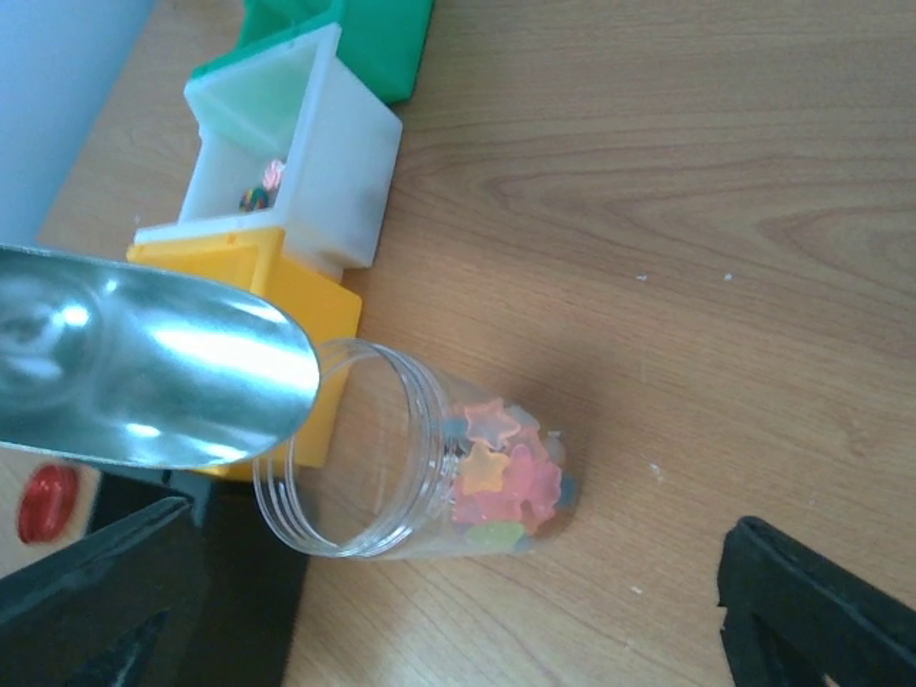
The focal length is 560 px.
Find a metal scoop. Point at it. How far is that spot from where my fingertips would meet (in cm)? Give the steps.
Where the fingertips would meet: pixel (464, 541), depth ≈ 9.5 cm
Metal scoop: pixel (135, 365), depth ≈ 16.7 cm
Ahead = object depth − fingertip depth = 16.7 − 9.5 = 7.2 cm
Right of the fingertips ≈ -9.8 cm
Down from the fingertips ≈ -2.7 cm
Straight-line distance = √(ahead² + right² + down²) = √(7.2² + (-9.8)² + (-2.7)²) = 12.5 cm
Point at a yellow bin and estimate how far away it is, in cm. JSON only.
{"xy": [249, 261], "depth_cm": 28.0}
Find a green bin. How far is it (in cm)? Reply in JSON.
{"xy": [382, 32], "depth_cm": 33.8}
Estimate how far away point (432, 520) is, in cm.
15.8
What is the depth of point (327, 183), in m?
0.302
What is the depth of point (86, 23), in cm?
67.4
